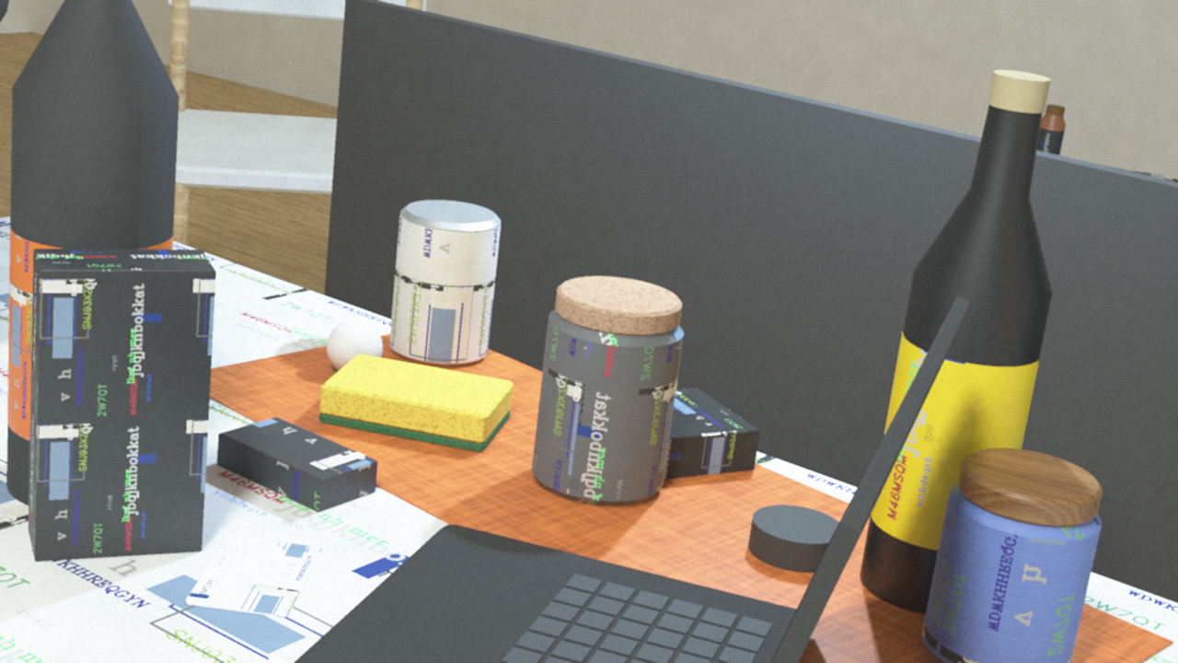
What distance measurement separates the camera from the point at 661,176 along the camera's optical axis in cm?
162.5

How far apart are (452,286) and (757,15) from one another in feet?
11.428

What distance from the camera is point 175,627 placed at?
2.875 feet

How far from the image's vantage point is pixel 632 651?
87.8cm

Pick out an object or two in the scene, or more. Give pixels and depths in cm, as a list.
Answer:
- bottle (982, 353): 93.8 cm
- sponge (416, 402): 114.0 cm

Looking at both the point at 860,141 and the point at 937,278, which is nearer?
the point at 937,278

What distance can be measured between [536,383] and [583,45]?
12.214ft

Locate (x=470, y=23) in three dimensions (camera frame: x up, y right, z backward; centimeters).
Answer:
(30.6, -11.8, -173.9)

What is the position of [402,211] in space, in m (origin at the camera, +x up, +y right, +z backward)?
(0.088, -0.137, -1.282)

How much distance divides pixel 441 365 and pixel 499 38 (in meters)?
0.525

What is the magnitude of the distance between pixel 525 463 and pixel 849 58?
353.6 centimetres

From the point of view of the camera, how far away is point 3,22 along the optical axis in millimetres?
6103

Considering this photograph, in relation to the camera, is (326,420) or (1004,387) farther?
(326,420)

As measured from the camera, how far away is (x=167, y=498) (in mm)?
941

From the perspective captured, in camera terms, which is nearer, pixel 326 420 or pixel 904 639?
pixel 904 639

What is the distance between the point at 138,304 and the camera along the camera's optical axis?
901 millimetres

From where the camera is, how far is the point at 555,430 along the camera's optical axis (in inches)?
42.21

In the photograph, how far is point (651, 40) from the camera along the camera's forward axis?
479.3 centimetres
